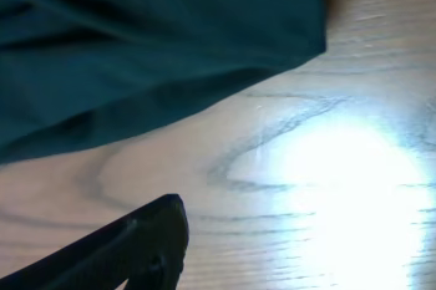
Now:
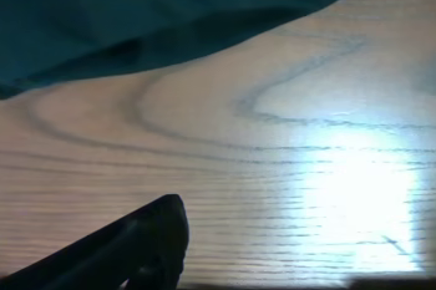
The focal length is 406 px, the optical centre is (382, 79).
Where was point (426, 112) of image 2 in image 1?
[418, 170]
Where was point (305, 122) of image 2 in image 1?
[285, 188]
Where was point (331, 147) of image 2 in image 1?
[316, 213]
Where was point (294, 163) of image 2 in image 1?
[277, 232]
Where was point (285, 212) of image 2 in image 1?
[271, 284]
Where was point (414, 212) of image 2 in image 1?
[412, 275]
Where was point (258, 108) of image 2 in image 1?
[232, 176]
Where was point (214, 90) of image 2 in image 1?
[182, 159]
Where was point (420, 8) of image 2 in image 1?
[403, 58]
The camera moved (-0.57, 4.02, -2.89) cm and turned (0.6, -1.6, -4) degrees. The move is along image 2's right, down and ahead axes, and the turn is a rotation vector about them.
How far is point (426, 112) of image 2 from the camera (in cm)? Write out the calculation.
Same point in image 1: (418, 170)
Lens distortion: small
Without the rotation = (418, 170) rotated by (-0.6, 1.6, 4) degrees = (423, 177)
Parallax in y = 177 − 112 = 65 px
Pixels from centre = 177 − 79 = 98 px
Depth = (focal length × move down − pixels from centre × move ahead) / parallax = (406 × 4.02 − 98 × (-2.89)) / 65 = (1632.12 − (-283.22)) / 65 = 1915.34 / 65 = 29.5 cm
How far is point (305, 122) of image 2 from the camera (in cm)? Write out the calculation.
Same point in image 1: (285, 188)
Lens distortion: small
Without the rotation = (285, 188) rotated by (-0.6, 1.6, 4) degrees = (289, 185)
Parallax in y = 185 − 122 = 63 px
Pixels from centre = 185 − 79 = 106 px
Depth = (focal length × move down − pixels from centre × move ahead) / parallax = (406 × 4.02 − 106 × (-2.89)) / 63 = (1632.12 − (-306.34)) / 63 = 1938.46 / 63 = 30.8 cm
